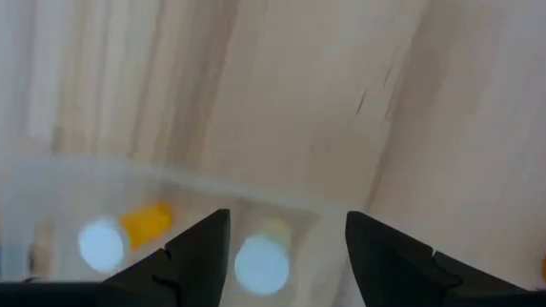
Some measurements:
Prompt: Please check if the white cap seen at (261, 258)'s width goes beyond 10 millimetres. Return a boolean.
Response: True

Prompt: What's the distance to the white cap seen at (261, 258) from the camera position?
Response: About 142 millimetres.

